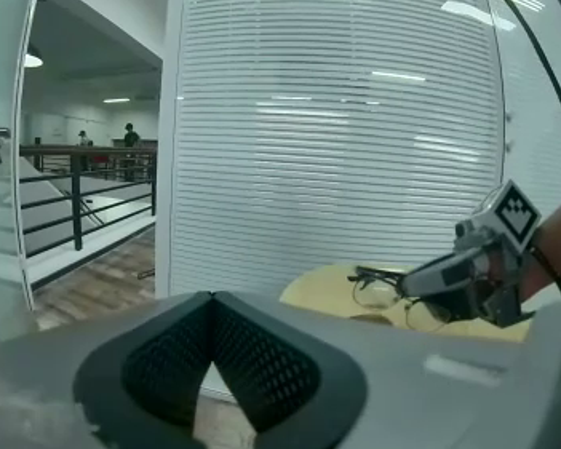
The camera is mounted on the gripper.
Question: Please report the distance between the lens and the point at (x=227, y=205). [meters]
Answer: I'd say 0.739 m.

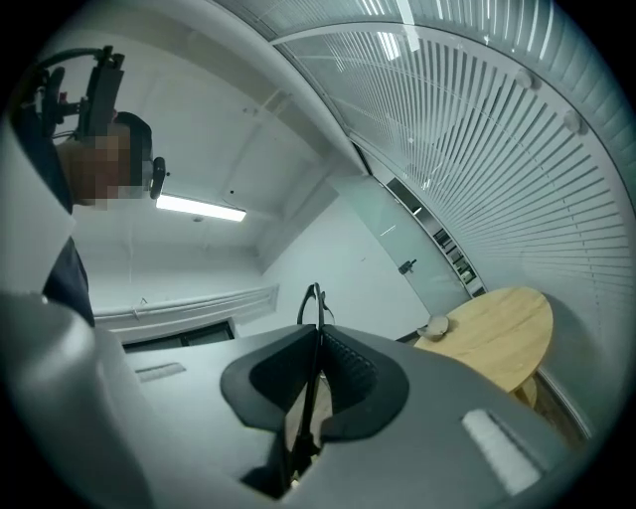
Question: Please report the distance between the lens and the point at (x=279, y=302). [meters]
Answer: I'd say 3.286 m.

